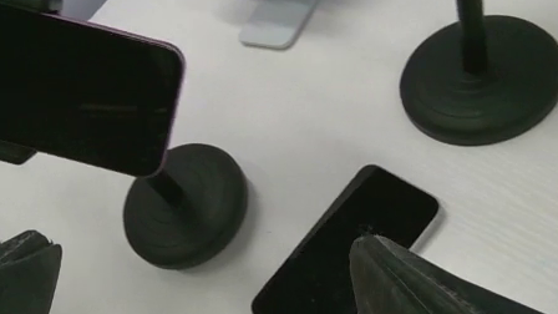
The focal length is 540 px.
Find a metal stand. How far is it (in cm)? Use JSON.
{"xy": [280, 16], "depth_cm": 54.2}
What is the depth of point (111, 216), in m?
0.531
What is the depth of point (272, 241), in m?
0.427
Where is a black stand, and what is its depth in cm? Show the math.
Position in the image: (184, 203)
Edges: (136, 252), (236, 164)
Size in the image = √((236 - 136)² + (252 - 164)²) = 133 px
Physical size ≈ 11.1 cm
Distance = focal length × physical size / size in the image = 540 × 11.1 / 133 = 45.1 cm
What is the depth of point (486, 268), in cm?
34.0
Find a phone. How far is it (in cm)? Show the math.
Position in the image: (64, 90)
Edges: (14, 142), (48, 14)
Size in the image = √((48 - 14)² + (142 - 14)²) = 132 px
Physical size ≈ 6.7 cm
Distance = focal length × physical size / size in the image = 540 × 6.7 / 132 = 27.4 cm
